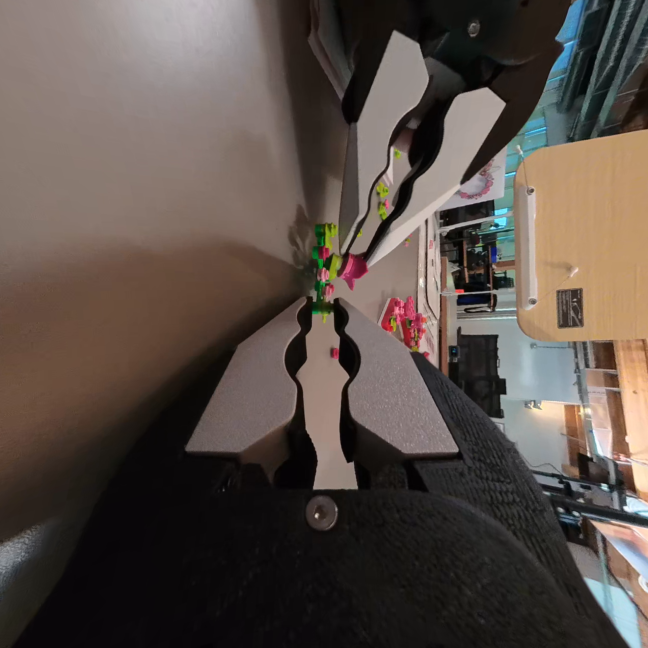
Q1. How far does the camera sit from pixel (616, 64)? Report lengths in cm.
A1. 412.3 cm

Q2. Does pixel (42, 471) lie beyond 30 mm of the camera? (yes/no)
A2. yes

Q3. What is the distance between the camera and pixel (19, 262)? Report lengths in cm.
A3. 6.0 cm

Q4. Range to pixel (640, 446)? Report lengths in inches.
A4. 177.9 in

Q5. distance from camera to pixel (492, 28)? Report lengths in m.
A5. 0.122 m

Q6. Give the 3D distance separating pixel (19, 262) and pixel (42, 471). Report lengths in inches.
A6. 1.9 in

